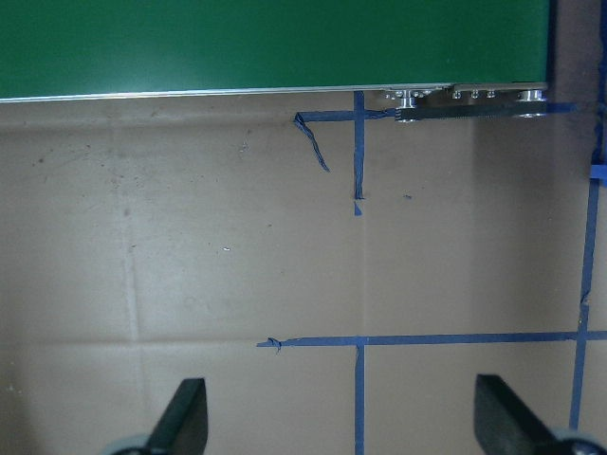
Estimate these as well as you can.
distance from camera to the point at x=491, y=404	131 millimetres
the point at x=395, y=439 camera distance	500 millimetres
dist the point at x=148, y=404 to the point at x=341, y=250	281 millimetres
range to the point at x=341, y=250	466 millimetres
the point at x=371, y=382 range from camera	489 millimetres
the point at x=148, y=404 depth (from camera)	500 millimetres
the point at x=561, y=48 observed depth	426 millimetres
